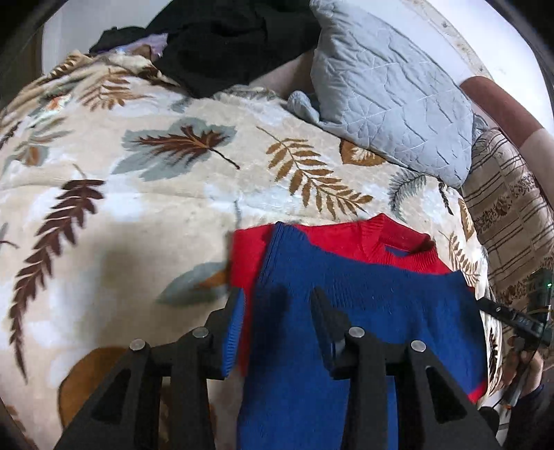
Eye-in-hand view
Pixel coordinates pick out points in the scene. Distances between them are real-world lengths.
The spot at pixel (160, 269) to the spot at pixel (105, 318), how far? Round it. ~6 cm
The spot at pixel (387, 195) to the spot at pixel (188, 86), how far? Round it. ~39 cm
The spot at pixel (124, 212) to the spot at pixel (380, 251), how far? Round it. ~28 cm
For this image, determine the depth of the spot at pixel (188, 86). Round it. ~27 cm
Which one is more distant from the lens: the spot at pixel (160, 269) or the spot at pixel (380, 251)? The spot at pixel (380, 251)
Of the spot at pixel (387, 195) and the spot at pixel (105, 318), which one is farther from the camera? The spot at pixel (387, 195)
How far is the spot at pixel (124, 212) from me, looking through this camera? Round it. ~15 cm
